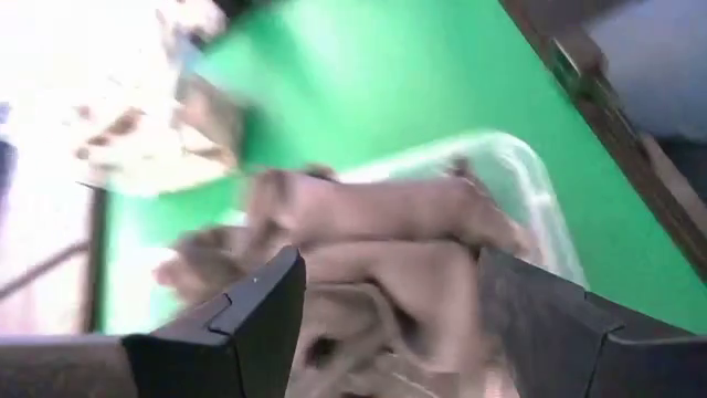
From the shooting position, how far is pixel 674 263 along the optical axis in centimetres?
28.2

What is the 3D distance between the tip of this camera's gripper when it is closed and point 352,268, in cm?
13.4

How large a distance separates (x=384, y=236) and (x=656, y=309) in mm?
226

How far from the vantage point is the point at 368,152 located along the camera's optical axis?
428mm

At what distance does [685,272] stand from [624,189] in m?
0.078

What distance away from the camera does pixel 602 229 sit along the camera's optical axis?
12.14 inches

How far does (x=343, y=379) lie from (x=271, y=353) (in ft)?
0.631

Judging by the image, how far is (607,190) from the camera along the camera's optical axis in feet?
1.039

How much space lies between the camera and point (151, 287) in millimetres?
501

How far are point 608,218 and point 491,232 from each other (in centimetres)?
14.2

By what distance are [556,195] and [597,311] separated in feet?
0.994

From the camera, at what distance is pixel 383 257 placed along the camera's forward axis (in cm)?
23.9

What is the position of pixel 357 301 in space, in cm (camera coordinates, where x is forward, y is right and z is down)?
(24.1, 0.0, 6.6)

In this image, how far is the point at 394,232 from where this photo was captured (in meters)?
0.246

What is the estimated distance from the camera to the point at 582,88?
0.334 meters

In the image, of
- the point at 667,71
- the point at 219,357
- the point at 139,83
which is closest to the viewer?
the point at 219,357

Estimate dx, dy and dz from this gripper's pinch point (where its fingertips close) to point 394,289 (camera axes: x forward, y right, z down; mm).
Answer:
(123, 15, 37)

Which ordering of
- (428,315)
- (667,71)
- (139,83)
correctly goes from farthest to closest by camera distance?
(139,83)
(667,71)
(428,315)

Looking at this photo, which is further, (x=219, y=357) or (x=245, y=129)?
(x=245, y=129)

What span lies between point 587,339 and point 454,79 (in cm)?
39.8

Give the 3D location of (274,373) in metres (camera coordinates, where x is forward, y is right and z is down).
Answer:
(0.078, -0.018, 0.037)

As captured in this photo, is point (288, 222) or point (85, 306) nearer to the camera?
point (288, 222)

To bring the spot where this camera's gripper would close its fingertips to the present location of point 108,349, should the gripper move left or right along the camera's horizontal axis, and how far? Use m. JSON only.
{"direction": "left", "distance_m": 0.035}

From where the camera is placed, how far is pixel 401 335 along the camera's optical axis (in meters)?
0.234

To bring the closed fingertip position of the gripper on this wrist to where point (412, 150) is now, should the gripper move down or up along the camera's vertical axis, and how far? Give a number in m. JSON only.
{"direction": "up", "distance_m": 0.078}

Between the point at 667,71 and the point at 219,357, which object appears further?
the point at 667,71

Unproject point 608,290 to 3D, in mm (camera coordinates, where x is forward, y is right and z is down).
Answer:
(292, 208, 72)
